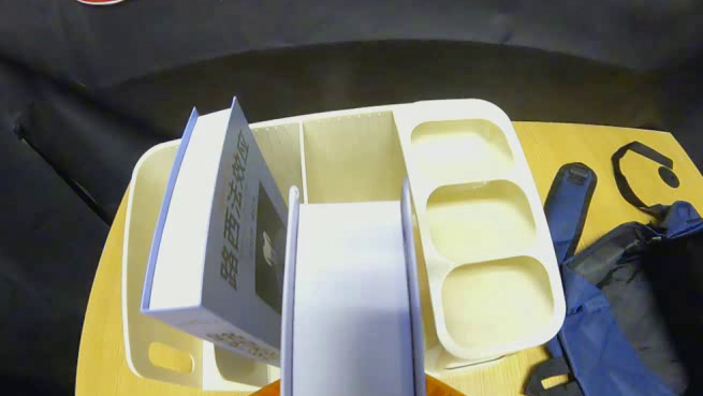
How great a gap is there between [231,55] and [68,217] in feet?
1.791

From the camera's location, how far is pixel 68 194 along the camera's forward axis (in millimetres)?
546

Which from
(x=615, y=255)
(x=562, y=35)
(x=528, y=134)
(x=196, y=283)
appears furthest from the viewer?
(x=528, y=134)

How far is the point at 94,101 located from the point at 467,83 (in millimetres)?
597

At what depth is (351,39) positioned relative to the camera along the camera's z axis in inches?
15.42

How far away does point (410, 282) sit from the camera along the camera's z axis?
114 millimetres

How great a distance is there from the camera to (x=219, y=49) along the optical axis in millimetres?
392

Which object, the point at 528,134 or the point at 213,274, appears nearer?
the point at 213,274

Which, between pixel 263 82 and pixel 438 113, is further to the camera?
pixel 263 82

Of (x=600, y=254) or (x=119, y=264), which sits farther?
(x=119, y=264)

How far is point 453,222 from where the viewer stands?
0.253m

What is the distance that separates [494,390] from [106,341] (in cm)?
48.2

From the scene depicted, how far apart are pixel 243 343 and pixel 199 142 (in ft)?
0.459

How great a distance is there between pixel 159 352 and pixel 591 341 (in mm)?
496

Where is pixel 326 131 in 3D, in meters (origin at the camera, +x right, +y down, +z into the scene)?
(-0.021, -0.065, 0.287)

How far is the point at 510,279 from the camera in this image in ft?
0.748

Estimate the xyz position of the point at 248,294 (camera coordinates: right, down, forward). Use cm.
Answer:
(-5.7, 5.9, 17.4)

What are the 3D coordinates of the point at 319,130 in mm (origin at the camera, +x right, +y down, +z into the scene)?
(-27, -66, 285)

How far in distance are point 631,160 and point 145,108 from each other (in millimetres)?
846

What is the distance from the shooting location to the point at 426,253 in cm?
22.6

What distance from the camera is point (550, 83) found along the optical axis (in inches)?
17.45

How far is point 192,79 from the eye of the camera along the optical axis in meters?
0.425

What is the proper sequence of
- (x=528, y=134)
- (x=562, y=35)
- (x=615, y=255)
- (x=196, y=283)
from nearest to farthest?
1. (x=196, y=283)
2. (x=615, y=255)
3. (x=562, y=35)
4. (x=528, y=134)
